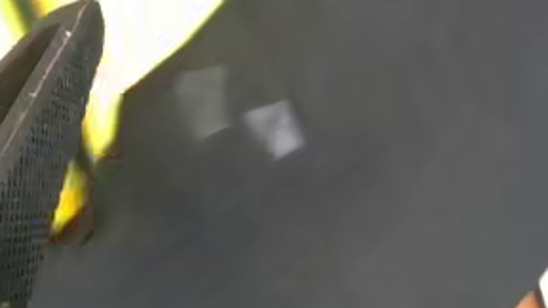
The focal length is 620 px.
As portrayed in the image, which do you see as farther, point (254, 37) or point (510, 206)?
point (510, 206)

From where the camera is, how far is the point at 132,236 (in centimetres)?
24.7

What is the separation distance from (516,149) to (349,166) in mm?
117

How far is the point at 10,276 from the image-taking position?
93mm

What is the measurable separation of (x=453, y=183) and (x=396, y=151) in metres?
0.04

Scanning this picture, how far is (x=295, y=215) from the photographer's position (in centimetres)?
28.5

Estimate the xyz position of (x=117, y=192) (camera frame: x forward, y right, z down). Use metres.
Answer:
(0.242, -0.061, 0.015)

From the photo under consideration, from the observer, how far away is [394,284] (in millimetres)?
318

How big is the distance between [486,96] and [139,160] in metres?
0.20

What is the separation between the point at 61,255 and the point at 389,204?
0.518ft

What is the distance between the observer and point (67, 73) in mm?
111

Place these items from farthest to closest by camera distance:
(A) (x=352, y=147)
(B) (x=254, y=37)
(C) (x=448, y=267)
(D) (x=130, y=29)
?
(C) (x=448, y=267) → (A) (x=352, y=147) → (B) (x=254, y=37) → (D) (x=130, y=29)

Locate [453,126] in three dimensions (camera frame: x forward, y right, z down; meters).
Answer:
(0.329, 0.096, -0.015)

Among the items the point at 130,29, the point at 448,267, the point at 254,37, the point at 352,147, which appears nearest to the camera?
the point at 130,29

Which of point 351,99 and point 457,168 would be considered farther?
point 457,168

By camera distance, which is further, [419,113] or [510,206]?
[510,206]

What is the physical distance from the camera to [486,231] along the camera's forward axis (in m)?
0.35

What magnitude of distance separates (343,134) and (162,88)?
9.2cm

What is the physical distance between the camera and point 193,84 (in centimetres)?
25.3

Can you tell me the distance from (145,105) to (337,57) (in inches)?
3.76

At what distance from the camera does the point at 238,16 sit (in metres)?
0.26

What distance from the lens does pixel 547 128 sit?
0.36 metres

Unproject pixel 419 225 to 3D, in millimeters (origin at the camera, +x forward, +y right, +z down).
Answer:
(322, 75, 36)
